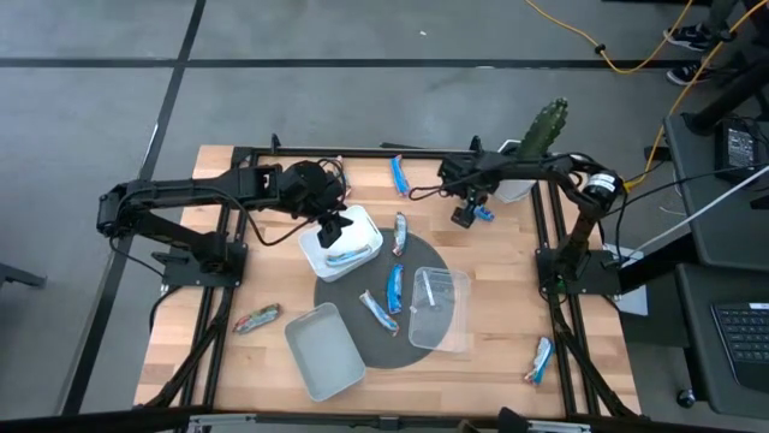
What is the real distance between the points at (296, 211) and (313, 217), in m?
0.05
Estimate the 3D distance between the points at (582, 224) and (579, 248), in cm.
9.5
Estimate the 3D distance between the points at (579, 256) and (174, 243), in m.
0.91
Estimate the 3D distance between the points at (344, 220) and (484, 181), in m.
0.34
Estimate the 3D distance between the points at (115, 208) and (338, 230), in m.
0.40
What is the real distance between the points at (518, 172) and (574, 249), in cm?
24.8
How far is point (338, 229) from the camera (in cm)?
77.3
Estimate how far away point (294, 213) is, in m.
0.78
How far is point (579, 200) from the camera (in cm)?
72.2
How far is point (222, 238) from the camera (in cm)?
93.7
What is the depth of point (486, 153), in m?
0.89
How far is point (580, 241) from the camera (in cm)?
85.3
